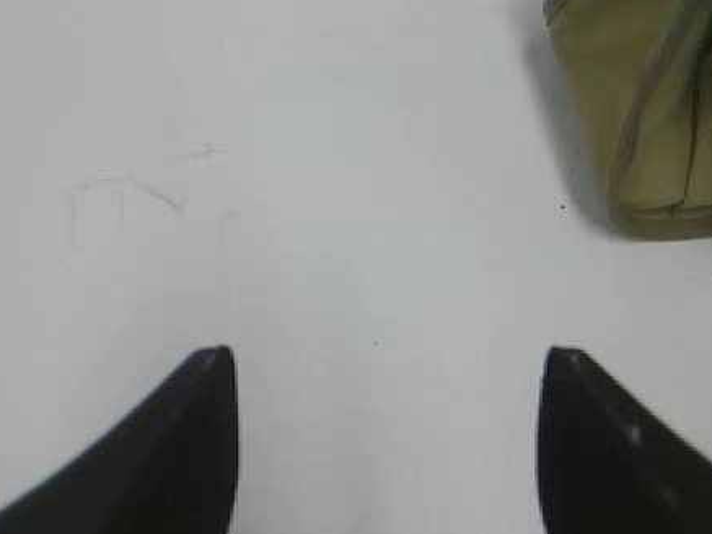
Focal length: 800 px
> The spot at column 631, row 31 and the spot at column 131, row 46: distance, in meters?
About 0.283 meters, straight-line.
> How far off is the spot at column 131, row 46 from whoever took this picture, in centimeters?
Roughly 47.0 centimeters from the viewpoint.
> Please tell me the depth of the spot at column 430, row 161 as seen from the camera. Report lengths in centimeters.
Approximately 42.8 centimeters.
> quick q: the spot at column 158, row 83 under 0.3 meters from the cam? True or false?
False.
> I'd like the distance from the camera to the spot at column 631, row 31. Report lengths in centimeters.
I'd estimate 39.5 centimeters.
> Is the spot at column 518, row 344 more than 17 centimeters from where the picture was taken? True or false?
True.
